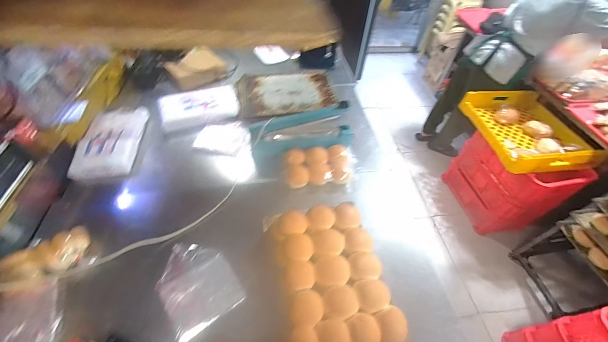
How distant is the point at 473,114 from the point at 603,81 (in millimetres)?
682

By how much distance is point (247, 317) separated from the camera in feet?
2.273

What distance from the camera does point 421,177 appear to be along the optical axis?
1953 mm

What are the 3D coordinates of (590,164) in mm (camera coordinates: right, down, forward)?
(1409, -30, 1284)

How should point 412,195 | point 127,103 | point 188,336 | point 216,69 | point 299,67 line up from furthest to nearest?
point 412,195, point 299,67, point 216,69, point 127,103, point 188,336

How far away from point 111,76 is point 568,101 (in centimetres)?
236.4

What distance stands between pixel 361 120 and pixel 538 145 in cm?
106.6

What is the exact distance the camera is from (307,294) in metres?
0.691

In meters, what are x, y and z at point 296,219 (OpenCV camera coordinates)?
(-0.022, 0.150, 0.813)

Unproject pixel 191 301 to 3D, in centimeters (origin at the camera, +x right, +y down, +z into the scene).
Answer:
(-30.6, 35.5, 71.0)

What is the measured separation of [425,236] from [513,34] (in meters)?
1.302

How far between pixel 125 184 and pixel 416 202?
1699mm

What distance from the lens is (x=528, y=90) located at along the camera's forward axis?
1.578 m

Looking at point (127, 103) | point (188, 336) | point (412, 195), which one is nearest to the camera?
point (188, 336)

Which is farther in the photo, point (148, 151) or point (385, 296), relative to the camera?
point (148, 151)

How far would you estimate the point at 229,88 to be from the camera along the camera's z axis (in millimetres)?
1302

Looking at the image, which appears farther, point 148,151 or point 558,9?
point 558,9

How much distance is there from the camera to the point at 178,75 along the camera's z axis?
1303 millimetres

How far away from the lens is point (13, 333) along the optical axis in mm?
601

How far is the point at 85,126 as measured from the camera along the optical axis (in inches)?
42.25

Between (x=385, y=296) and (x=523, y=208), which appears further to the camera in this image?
(x=523, y=208)

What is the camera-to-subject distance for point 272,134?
39.94 inches

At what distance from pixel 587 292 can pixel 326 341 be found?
5.602 feet
